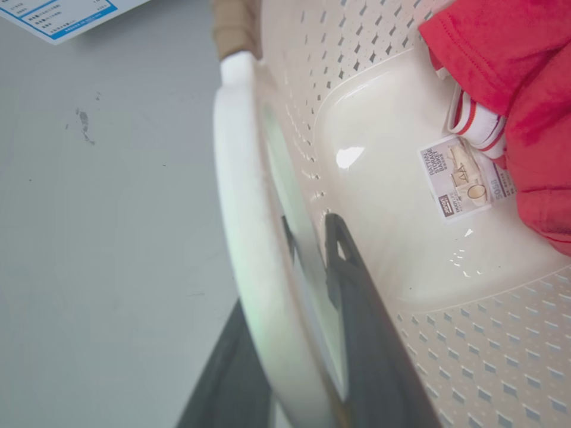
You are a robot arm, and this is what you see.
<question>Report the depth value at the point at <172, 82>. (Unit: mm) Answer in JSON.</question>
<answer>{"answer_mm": 320}</answer>
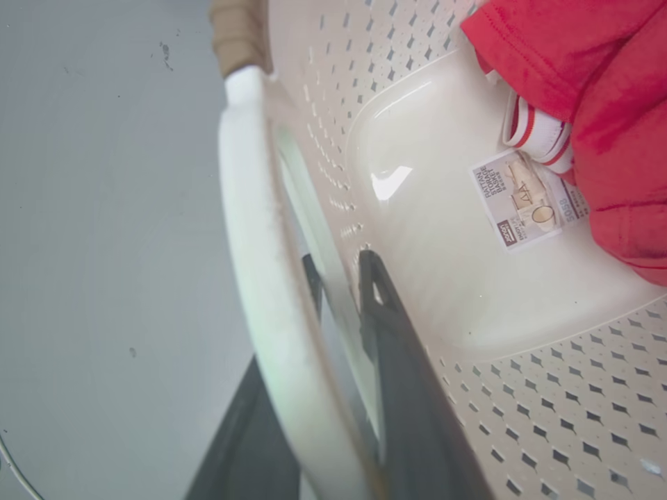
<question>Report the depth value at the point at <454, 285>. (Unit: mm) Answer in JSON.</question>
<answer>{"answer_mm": 272}</answer>
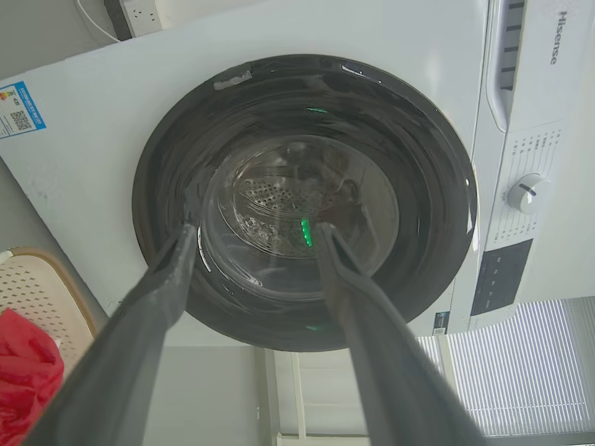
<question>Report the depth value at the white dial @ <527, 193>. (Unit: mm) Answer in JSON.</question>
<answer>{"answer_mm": 469}</answer>
